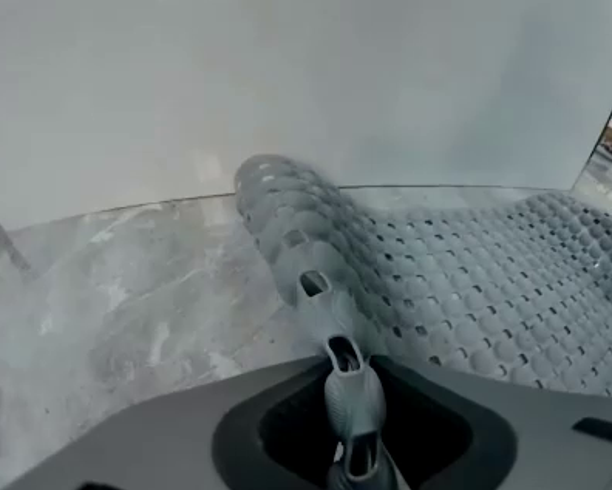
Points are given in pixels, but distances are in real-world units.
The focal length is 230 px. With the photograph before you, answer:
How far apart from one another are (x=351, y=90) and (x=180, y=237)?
0.264 metres

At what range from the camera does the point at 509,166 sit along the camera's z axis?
32.7cm

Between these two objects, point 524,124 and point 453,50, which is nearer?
point 453,50

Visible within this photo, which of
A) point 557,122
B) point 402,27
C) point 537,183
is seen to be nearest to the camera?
point 402,27

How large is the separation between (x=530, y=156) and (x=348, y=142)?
0.392 metres

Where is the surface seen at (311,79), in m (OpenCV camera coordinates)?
(-0.001, -0.187, 0.234)

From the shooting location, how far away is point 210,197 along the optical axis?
319 millimetres

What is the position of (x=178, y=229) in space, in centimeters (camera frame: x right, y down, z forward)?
(-15.4, -1.8, 27.4)

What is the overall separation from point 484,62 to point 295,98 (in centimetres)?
26.8

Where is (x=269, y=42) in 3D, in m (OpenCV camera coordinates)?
(-0.048, -0.212, 0.204)

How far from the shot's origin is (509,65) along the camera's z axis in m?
0.207

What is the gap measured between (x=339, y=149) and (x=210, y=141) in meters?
0.160

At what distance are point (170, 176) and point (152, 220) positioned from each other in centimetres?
6.0

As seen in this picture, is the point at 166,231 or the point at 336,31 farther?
the point at 166,231

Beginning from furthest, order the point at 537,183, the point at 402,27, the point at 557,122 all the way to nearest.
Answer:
the point at 537,183 > the point at 557,122 > the point at 402,27

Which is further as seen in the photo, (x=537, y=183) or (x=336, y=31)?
(x=537, y=183)

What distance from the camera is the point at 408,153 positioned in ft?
0.995

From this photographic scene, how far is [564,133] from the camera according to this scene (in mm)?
277

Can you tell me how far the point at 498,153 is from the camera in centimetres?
30.9

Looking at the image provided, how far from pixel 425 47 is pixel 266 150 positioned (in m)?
0.237

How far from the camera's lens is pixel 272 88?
23.7cm

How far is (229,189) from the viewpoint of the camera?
31.4cm

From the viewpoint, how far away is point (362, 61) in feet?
0.726
